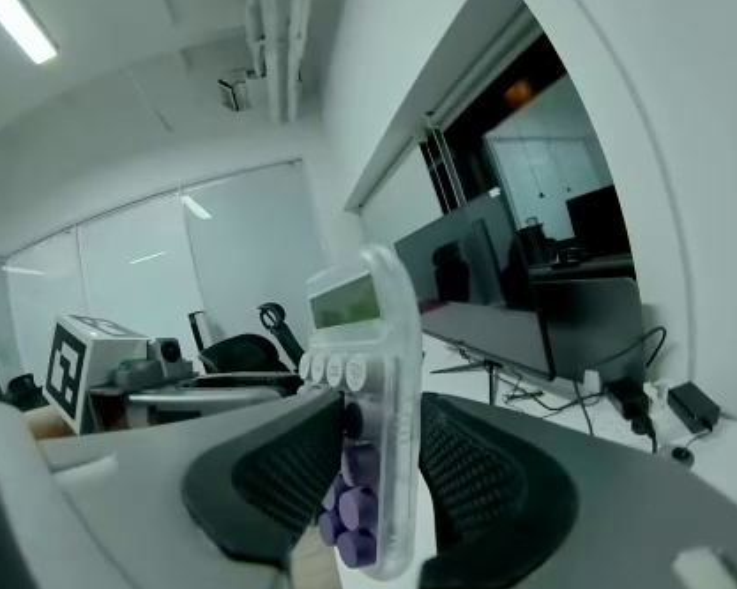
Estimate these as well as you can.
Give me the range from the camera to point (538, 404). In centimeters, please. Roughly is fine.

52 centimeters

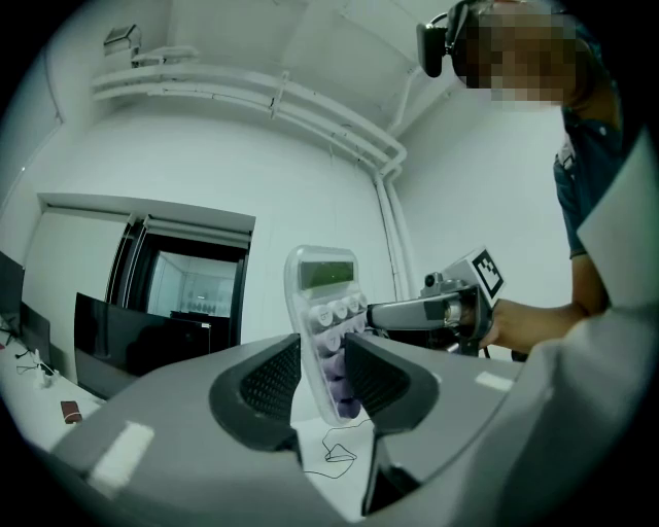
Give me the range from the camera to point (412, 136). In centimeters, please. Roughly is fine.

151 centimeters

